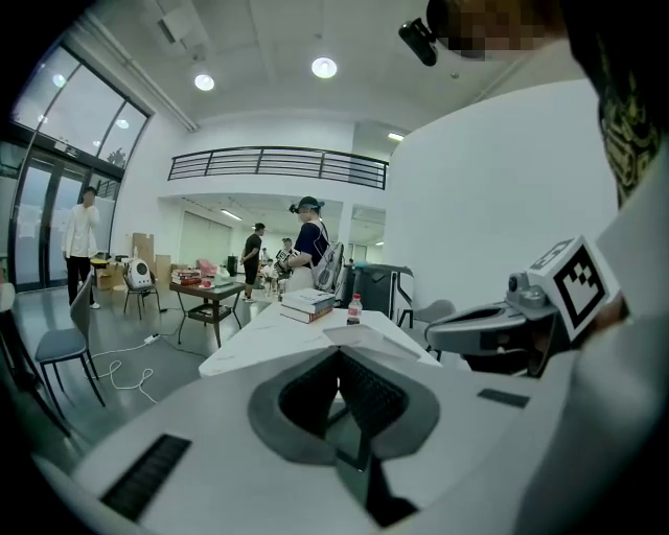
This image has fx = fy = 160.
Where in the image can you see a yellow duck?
There isn't a yellow duck in this view.

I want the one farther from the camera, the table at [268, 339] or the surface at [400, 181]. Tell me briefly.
The surface at [400, 181] is the farther one.

